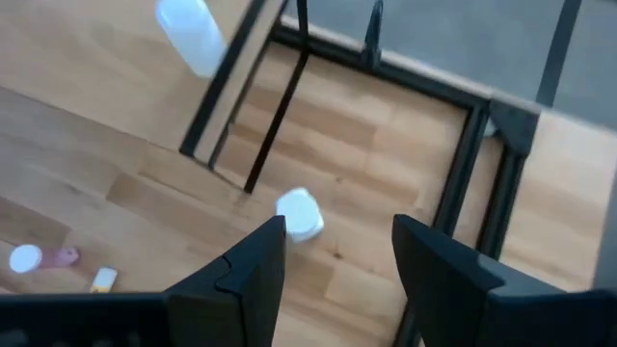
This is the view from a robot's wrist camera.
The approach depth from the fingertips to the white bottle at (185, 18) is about 4.8 inches.
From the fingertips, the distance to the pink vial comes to 14.0 inches.
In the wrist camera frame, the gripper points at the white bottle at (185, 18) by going up.
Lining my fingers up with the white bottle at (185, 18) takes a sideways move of 3.7 inches to the left.
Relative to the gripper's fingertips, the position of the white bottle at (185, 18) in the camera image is higher.
